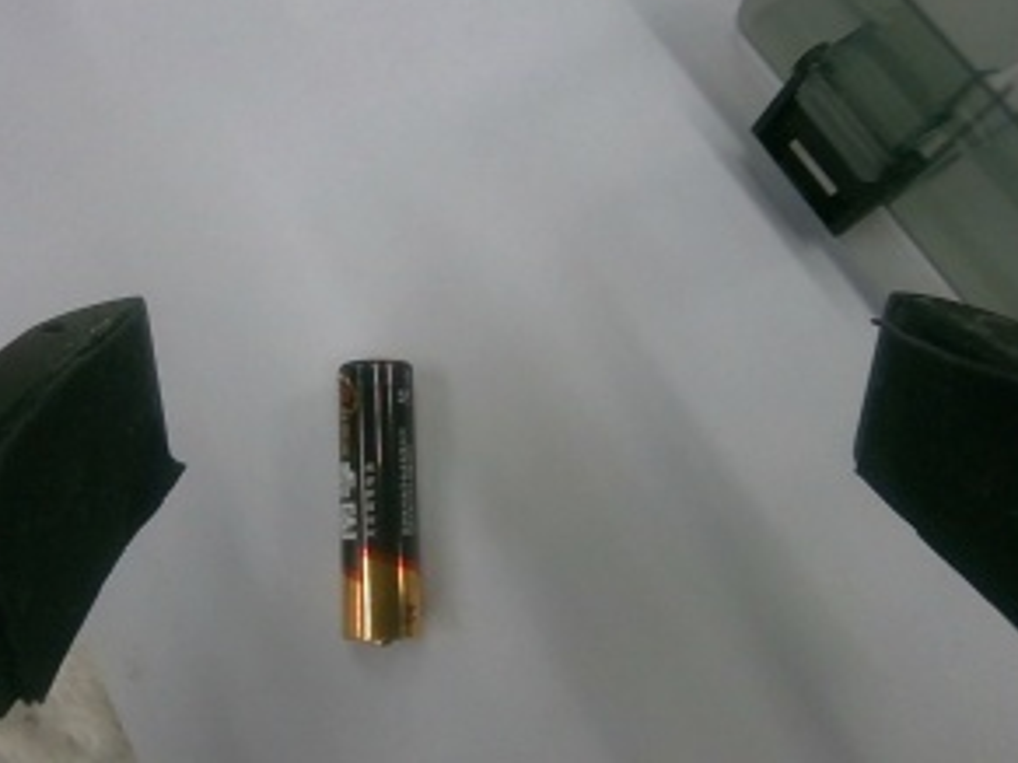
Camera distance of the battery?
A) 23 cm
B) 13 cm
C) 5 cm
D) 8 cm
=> B) 13 cm
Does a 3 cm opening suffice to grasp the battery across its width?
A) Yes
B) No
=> A) Yes
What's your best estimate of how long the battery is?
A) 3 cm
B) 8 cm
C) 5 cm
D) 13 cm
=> C) 5 cm
